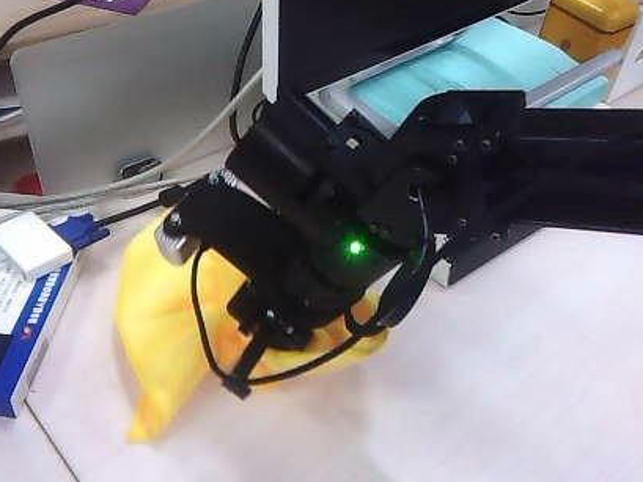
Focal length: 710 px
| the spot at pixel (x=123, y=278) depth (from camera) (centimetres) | 56.8 |
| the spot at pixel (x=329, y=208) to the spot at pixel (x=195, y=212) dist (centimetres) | 12.1 |
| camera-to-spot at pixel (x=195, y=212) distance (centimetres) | 47.0 |
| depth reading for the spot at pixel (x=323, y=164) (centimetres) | 37.7 |
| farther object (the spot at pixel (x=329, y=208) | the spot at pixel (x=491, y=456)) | spot at pixel (x=491, y=456) |
